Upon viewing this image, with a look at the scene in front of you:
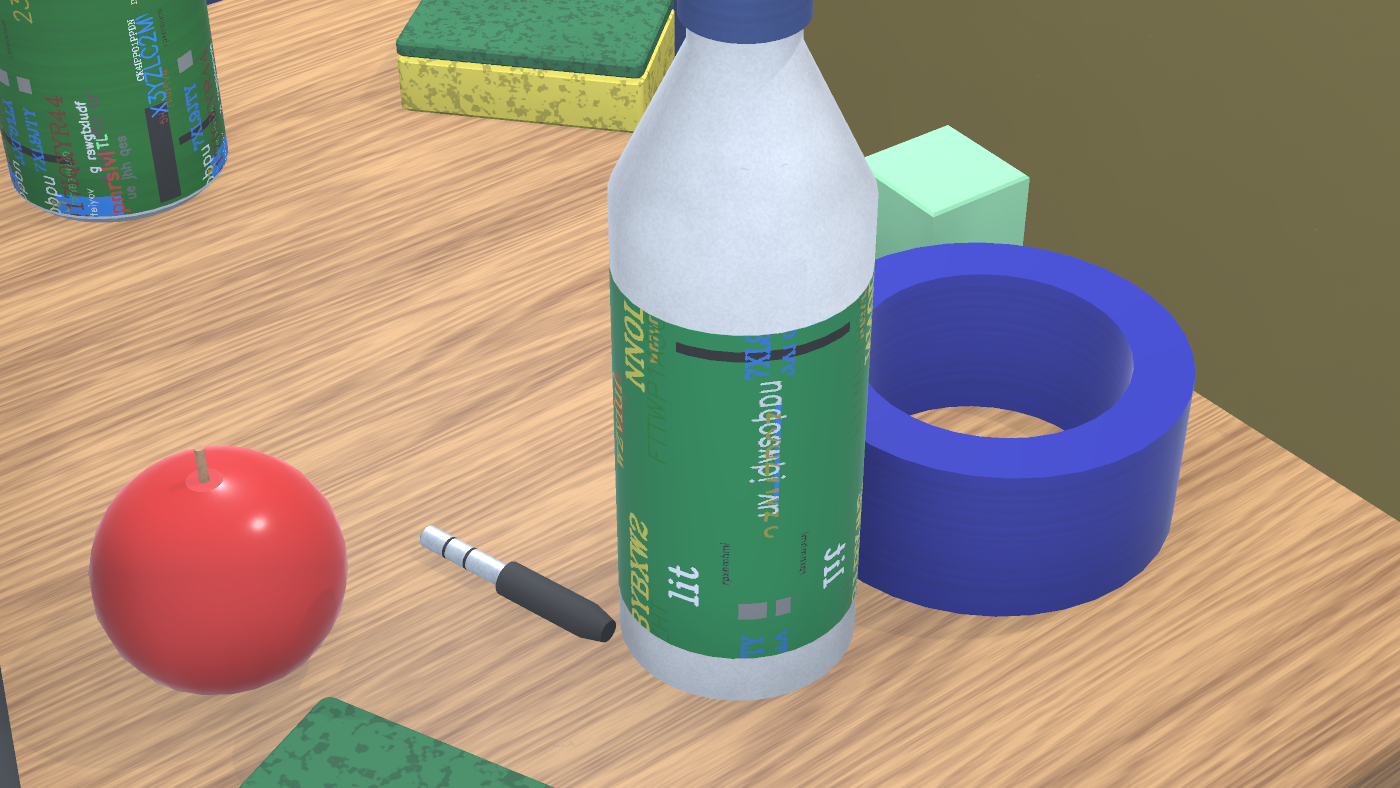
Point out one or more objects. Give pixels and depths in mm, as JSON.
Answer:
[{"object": "plug", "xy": [525, 587], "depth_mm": 602}]

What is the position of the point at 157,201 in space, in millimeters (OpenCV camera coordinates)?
(-182, -65, 757)

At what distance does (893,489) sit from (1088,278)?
102mm

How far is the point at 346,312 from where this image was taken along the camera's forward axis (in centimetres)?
71.9

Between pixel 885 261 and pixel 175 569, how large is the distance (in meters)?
0.227

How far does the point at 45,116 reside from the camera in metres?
0.733

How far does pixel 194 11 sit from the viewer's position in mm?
739

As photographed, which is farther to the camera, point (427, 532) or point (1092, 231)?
point (1092, 231)

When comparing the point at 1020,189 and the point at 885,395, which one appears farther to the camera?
the point at 1020,189

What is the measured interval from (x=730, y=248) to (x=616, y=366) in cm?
5.8

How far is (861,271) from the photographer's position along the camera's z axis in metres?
0.519

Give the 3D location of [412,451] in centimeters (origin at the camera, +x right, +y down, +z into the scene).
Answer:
(-8.4, 1.7, 66.3)

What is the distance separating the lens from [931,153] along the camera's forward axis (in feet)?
2.362

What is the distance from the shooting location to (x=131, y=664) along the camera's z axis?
56.6 cm

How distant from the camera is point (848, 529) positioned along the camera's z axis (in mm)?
567

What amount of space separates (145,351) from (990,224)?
0.876ft

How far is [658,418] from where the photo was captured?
1.752ft

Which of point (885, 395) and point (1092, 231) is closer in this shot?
point (885, 395)
